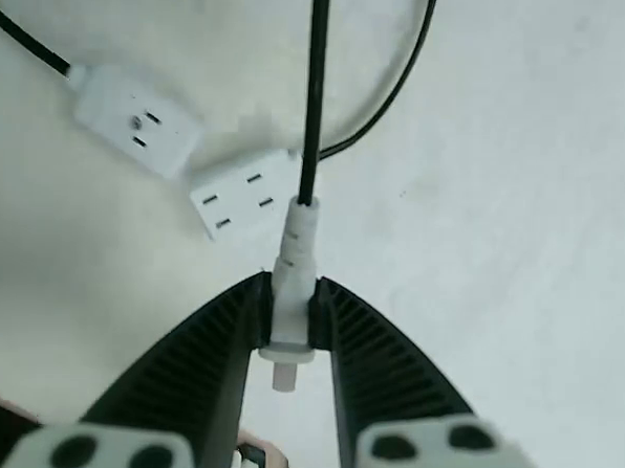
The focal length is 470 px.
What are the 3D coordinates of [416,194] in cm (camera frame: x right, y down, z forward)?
(5.1, -2.0, 23.5)

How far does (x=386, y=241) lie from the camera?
9.51 inches

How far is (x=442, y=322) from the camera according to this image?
10.13 inches

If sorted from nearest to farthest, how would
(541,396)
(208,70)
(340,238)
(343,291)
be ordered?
1. (343,291)
2. (208,70)
3. (340,238)
4. (541,396)

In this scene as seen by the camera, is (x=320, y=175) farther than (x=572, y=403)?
No

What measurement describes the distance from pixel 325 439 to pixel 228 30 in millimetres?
221

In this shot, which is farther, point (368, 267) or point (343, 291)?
point (368, 267)

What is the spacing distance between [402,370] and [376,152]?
0.148 metres

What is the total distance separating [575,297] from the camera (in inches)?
10.18

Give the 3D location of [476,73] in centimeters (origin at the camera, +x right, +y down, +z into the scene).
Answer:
(7.5, -7.3, 22.0)

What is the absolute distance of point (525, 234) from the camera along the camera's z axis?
24.5cm

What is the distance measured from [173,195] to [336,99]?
0.292ft

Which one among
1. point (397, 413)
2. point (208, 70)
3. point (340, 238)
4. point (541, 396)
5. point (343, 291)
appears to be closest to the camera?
point (397, 413)

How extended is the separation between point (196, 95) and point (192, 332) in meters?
0.139

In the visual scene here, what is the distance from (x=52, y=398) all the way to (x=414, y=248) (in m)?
0.208

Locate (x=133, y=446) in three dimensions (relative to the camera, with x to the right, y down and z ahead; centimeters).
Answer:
(-2.7, 3.3, 7.3)

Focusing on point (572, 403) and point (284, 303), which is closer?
point (284, 303)

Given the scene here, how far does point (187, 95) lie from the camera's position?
0.213m

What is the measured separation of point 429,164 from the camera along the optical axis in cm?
23.1

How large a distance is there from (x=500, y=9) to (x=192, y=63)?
138 mm

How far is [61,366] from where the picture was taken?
24.9 centimetres

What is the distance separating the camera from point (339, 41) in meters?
0.211

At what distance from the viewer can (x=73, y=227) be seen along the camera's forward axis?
22.7cm
